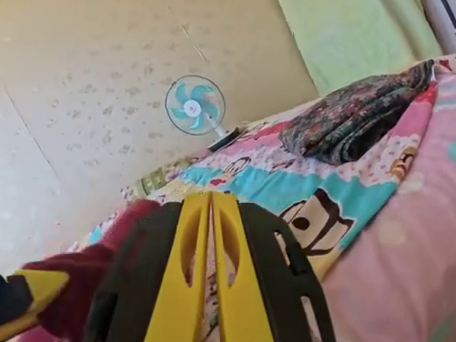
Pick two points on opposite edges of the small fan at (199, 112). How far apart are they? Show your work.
True size ≈ 36.5 cm
Edge pixels: (175, 125), (224, 100)
Size in the image = √((224 − 175)² + (125 − 100)²) = 55 px
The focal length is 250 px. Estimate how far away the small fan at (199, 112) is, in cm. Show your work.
Distance from the camera = focal length × true size / size in the image = 250 × 36.5 / 55 = 165.9 cm
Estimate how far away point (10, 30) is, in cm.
137.4
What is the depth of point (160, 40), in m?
1.714
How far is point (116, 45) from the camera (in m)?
1.634
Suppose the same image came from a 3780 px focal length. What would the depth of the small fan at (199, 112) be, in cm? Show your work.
Distance from the camera = focal length × true size / size in the image = 3780 × 36.5 / 55 = 2508.5 cm
